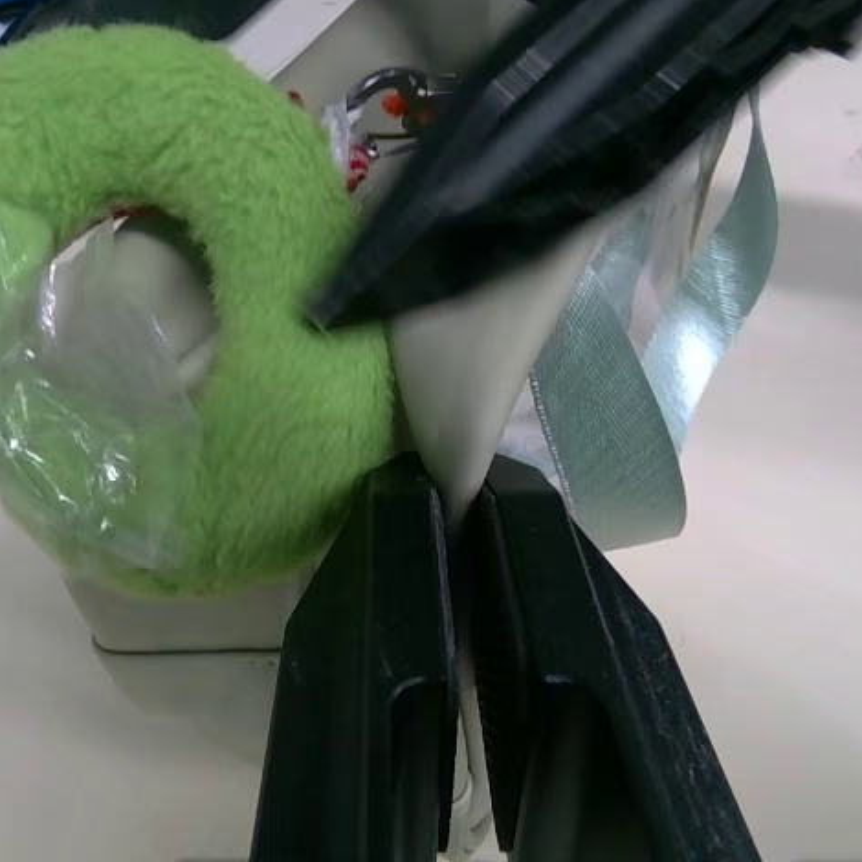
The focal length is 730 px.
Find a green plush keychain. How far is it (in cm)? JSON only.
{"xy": [83, 123], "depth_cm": 9.2}
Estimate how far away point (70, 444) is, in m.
0.089
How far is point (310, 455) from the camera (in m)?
0.089
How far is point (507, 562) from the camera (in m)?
0.070
